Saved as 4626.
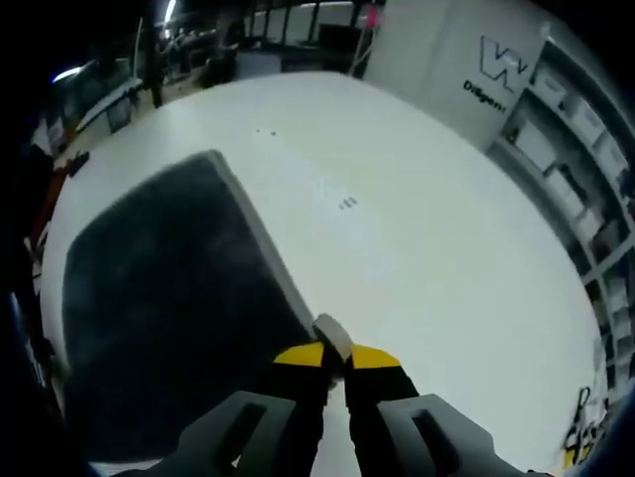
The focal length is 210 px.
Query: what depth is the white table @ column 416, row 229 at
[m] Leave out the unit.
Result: 0.250
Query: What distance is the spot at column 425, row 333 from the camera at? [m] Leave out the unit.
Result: 0.181
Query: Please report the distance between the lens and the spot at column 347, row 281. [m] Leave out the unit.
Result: 0.199
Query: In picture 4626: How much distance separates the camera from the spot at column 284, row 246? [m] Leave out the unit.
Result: 0.209
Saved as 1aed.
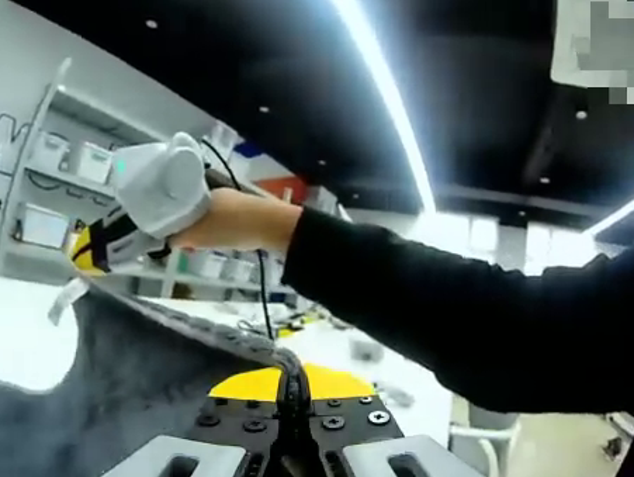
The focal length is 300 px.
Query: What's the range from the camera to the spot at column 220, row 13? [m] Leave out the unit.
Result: 1.862
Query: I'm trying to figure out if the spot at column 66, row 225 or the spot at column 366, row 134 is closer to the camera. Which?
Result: spot at column 66, row 225
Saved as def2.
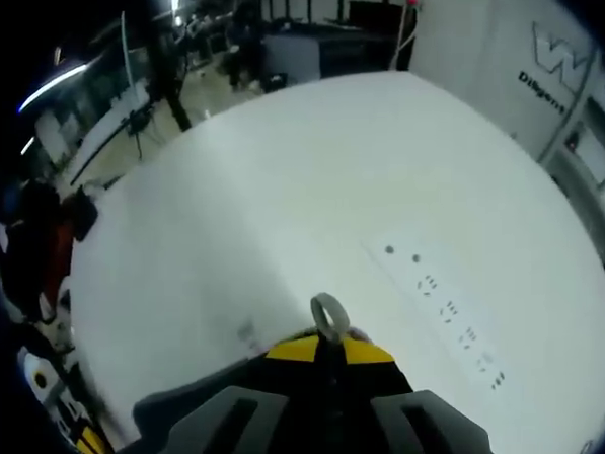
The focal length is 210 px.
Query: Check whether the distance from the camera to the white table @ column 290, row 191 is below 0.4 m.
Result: yep
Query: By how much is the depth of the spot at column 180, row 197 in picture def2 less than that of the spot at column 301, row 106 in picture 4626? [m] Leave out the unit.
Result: 0.104
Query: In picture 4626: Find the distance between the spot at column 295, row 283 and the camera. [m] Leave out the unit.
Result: 0.189
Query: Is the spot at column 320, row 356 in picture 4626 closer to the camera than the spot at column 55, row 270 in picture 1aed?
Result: yep
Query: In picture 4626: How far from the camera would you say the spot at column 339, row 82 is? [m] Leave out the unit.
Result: 0.614
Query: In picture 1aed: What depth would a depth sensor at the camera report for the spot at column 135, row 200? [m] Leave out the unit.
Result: 0.189
